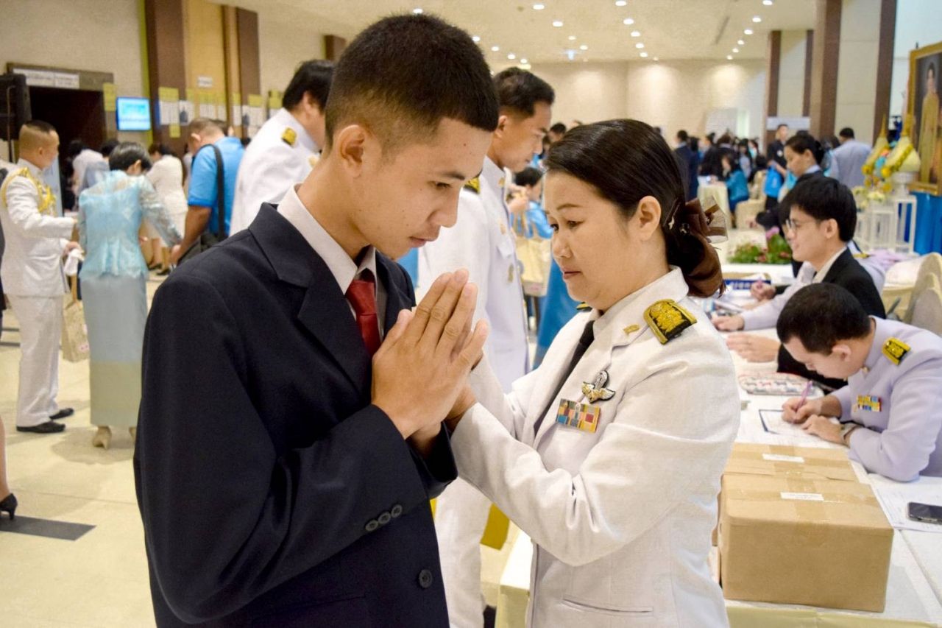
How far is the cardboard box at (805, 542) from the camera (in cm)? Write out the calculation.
Edge pixels: (717, 536), (893, 536)
Physical size ≈ 36.3 cm
Size in pixels = 893 - 717 = 176 px
Focal length ≈ 850 px
Depth = focal length * physical size / size in pixels = 850 * 36.3 / 176 = 175.3 cm
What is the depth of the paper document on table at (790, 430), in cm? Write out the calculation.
Edge pixels: (761, 409), (811, 445)
Physical size ≈ 19.6 cm
Size in pixels = sqrt((811 - 761)^2 + (445 - 409)^2) = 62 px
Depth = focal length * physical size / size in pixels = 850 * 19.6 / 62 = 268.7 cm
